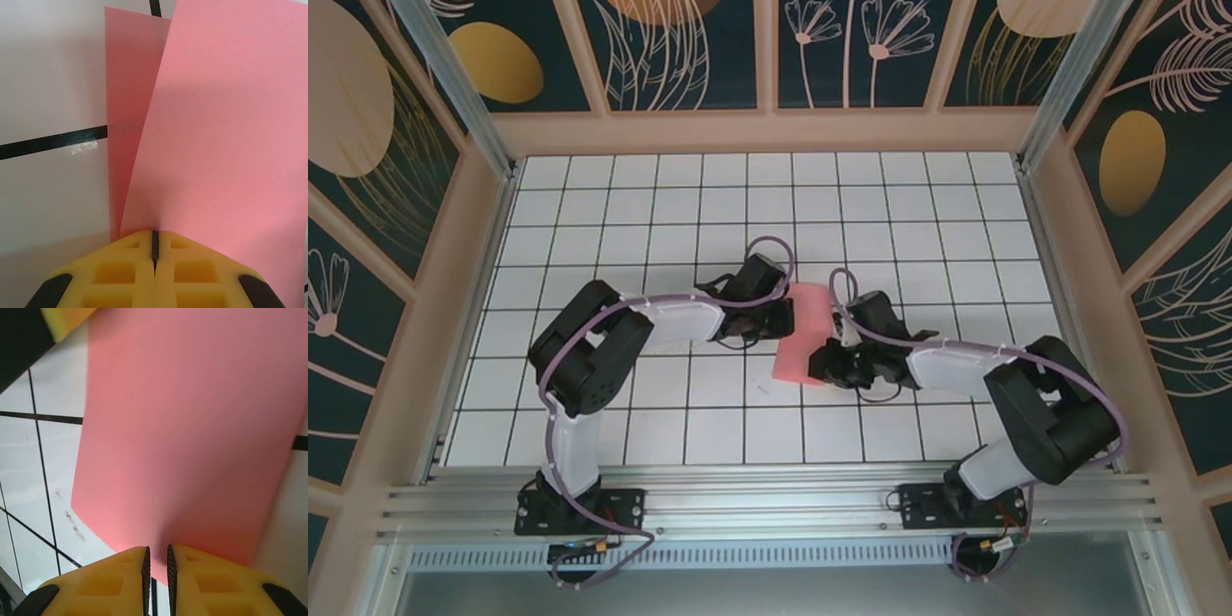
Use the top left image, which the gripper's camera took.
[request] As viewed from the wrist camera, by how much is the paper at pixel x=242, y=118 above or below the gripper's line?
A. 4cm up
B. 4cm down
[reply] A.
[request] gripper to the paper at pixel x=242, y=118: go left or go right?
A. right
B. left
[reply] A.
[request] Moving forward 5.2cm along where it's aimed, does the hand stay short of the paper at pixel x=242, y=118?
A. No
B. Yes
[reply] A.
